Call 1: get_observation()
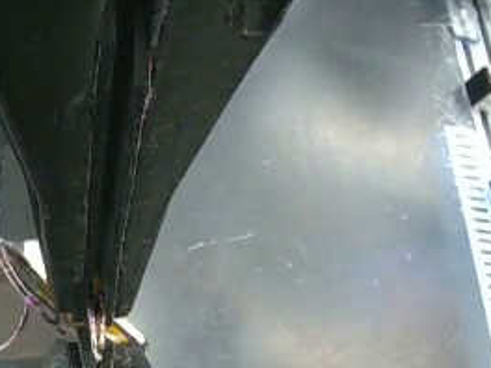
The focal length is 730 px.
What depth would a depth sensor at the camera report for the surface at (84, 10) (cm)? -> 8.2
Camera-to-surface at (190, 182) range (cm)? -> 55.7
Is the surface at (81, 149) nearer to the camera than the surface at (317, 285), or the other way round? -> surface at (81, 149)
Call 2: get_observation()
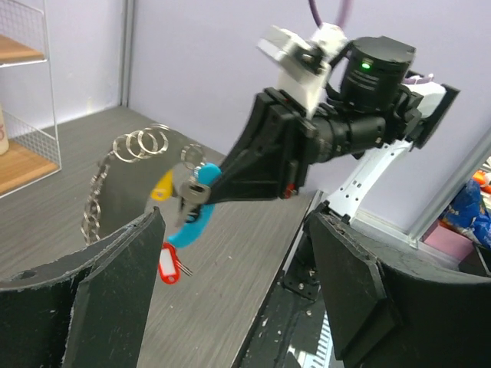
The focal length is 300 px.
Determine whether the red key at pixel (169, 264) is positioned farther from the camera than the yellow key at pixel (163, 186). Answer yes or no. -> Yes.
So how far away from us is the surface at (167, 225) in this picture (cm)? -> 63.1
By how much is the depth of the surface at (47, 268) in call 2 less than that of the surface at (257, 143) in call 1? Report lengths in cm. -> 52.6
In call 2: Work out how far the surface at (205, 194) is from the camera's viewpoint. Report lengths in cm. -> 29.3
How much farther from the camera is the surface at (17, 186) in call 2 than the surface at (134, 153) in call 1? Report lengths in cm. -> 48.5
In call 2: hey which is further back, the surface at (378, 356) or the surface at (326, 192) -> surface at (326, 192)
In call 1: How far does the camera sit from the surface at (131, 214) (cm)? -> 11.8
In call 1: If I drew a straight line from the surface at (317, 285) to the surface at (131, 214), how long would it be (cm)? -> 45.8
